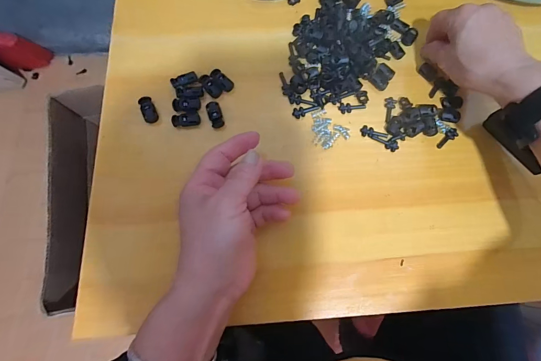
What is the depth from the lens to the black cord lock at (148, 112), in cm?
33.6
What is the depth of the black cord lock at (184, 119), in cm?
33.5
